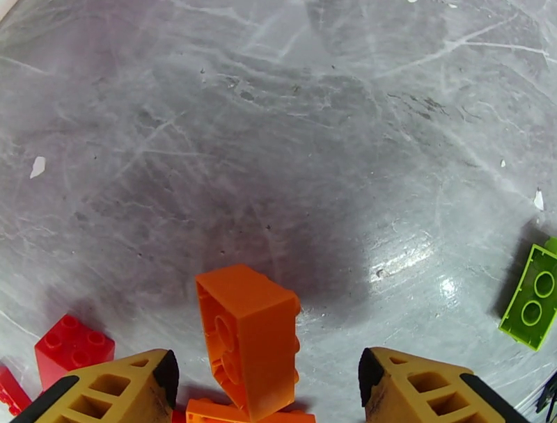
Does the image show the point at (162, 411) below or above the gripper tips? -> Below
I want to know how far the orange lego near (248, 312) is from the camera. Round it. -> 7 centimeters
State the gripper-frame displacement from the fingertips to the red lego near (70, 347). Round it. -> Left 9 centimeters, down 1 centimeter, forward 0 centimeters
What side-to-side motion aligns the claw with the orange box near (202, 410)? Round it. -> Left 3 centimeters
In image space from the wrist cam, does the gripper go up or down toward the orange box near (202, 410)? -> Down
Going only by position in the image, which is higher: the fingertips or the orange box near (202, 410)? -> The fingertips
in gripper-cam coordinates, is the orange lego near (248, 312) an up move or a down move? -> Up
